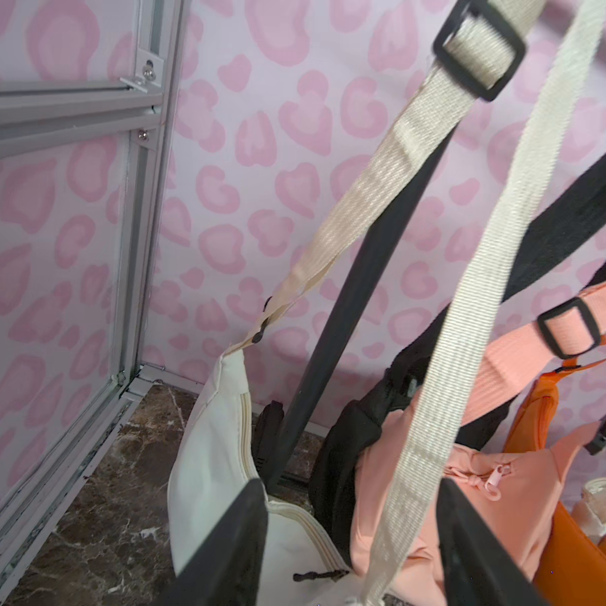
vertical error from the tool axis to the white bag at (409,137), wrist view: up by 80 mm
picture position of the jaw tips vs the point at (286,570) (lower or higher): higher
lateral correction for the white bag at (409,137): right by 31 mm
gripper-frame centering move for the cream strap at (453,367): right by 54 mm and down by 20 mm
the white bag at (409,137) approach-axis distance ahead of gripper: 135 mm
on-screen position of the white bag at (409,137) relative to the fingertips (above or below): above
